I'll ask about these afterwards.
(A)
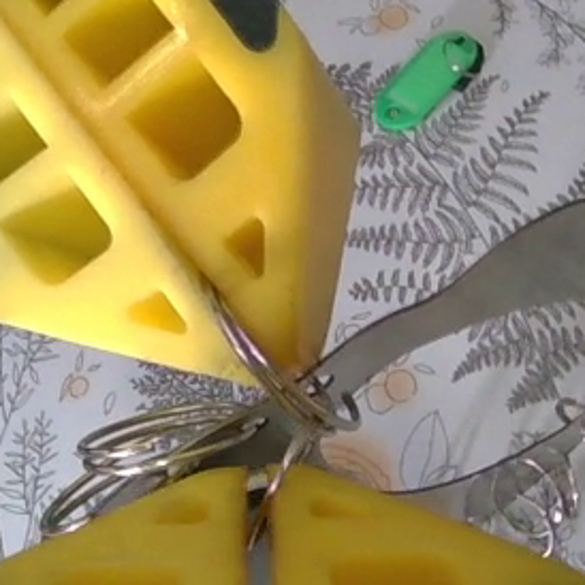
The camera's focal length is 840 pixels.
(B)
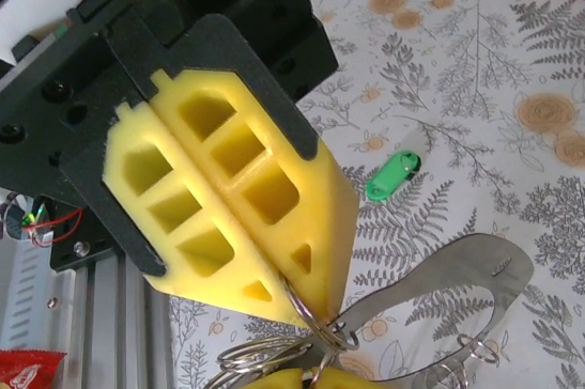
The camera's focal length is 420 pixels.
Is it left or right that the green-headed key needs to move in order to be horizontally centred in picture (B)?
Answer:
left
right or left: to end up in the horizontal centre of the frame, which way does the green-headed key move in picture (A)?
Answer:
left
